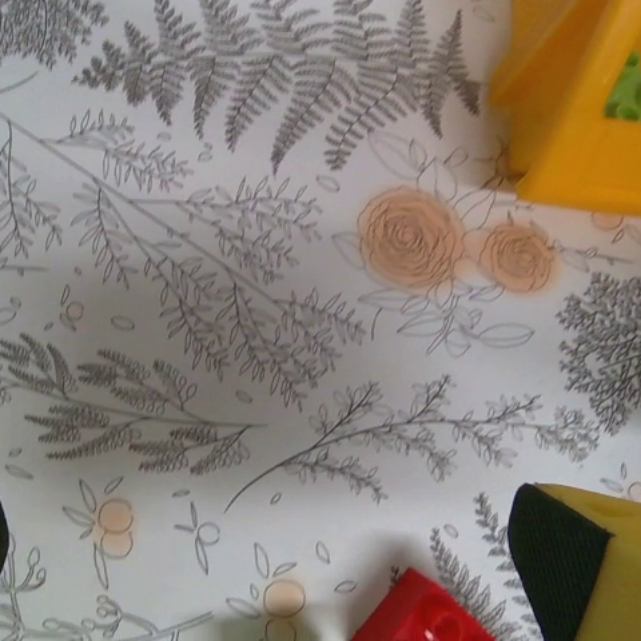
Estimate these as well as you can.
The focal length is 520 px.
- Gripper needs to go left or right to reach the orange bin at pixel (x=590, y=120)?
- right
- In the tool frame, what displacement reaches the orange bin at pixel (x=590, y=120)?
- 0.099m right, 0.059m up and 0.092m forward
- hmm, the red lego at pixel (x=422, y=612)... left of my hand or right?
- right
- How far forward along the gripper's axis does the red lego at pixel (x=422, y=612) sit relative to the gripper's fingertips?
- 0.025m
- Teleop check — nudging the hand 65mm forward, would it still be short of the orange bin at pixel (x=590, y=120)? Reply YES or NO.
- YES
